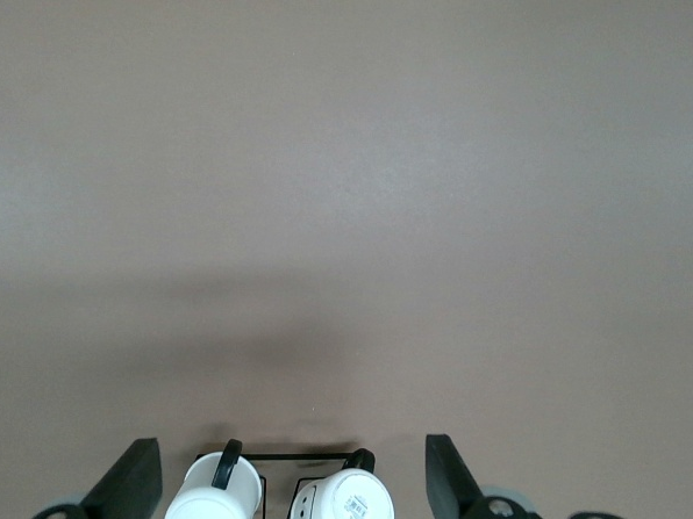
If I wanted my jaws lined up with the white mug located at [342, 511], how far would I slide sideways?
3.2 cm right

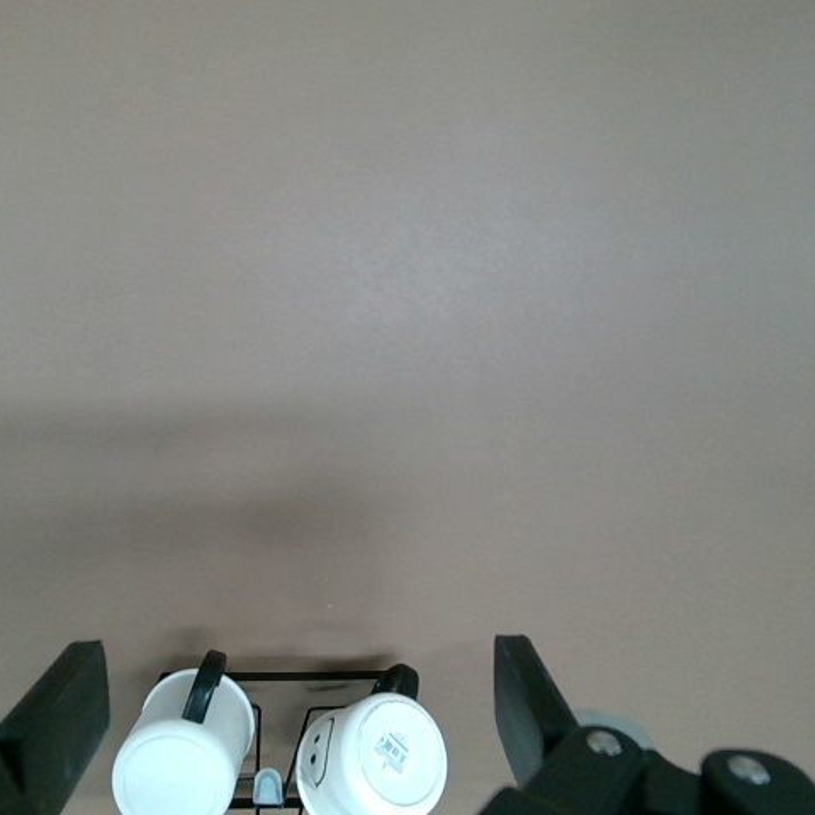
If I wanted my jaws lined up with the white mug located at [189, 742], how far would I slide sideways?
9.4 cm left

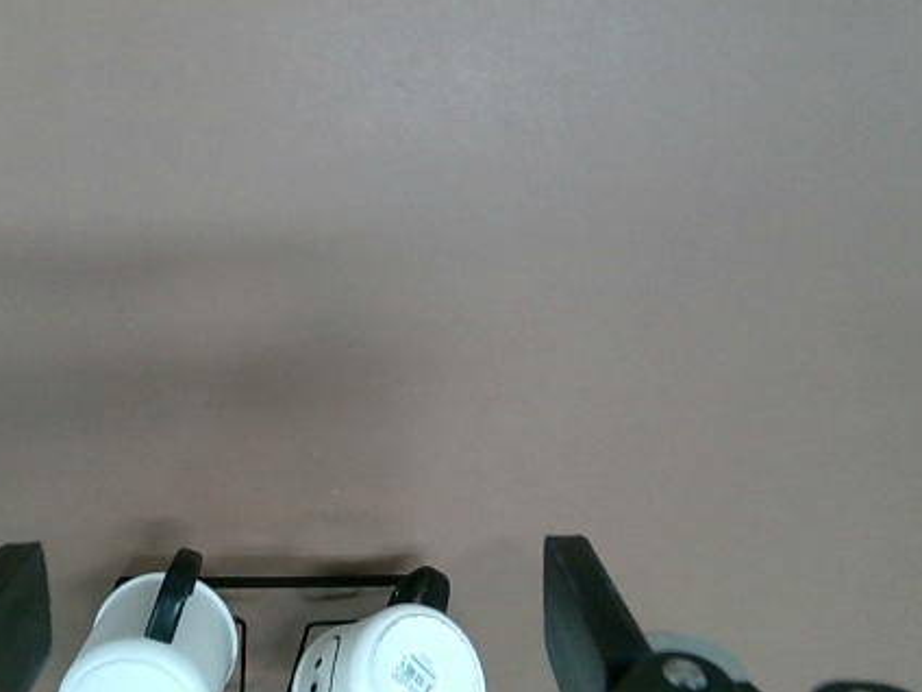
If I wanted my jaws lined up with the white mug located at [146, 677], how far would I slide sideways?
9.6 cm left

